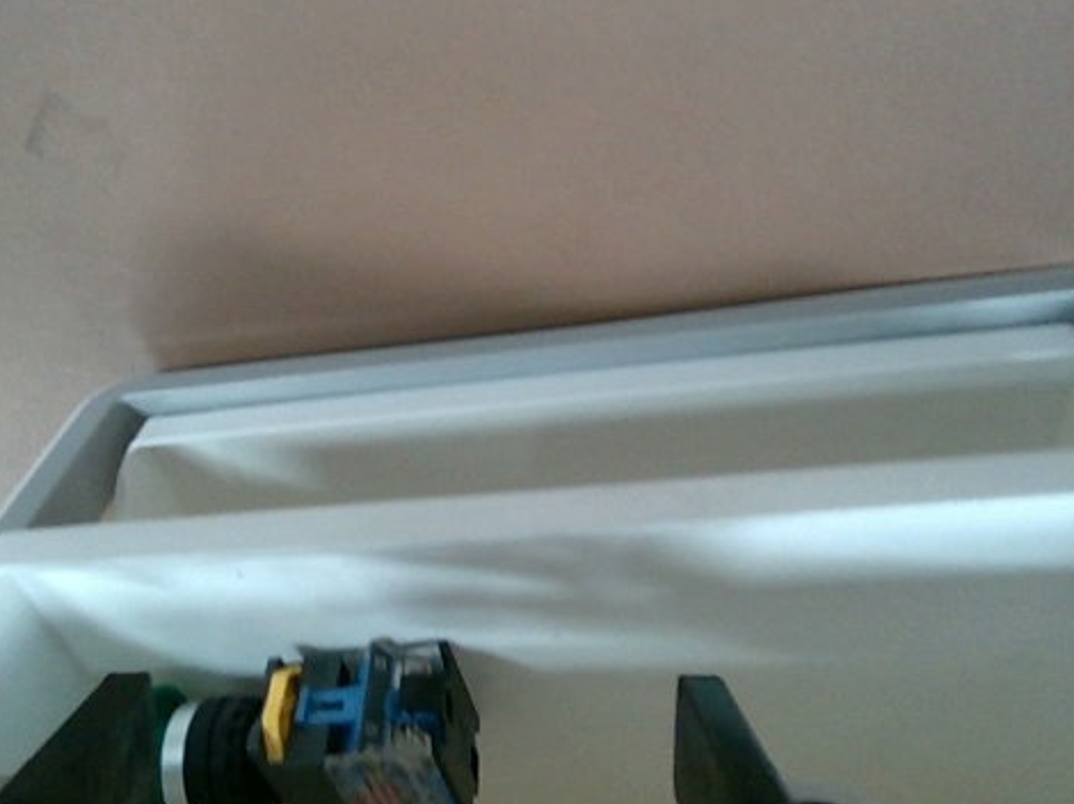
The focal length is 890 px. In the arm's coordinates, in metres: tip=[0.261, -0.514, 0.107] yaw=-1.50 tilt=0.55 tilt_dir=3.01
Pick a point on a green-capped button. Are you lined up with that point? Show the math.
Green-capped button: pixel (339, 745)
Going straight down, the gripper lands at: (437, 609)
Gap right in the image ~ -0.019 m
Gap up in the image ~ -0.023 m
Image right, in the arm's axes = (cos(yaw), sin(yaw)) = (cos(-1.50), sin(-1.50)) = (0.071, -0.997)
Image up, in the arm's axes = (-sin(yaw), cos(yaw)) = (0.997, 0.071)
Move = gap right * image right + gap up * image up = -0.019 * (0.071, -0.997) + (-0.023) * (0.997, 0.071) = (-0.024, 0.017) m
New position = tip + move = (0.261, -0.514) + (-0.024, 0.017) = (0.237, -0.497) m
Length of the move = sqrt((-0.024)**2 + 0.017**2) = 0.029 m
Lined up (within 0.02 m)? 0.029 >= 0.02, so no
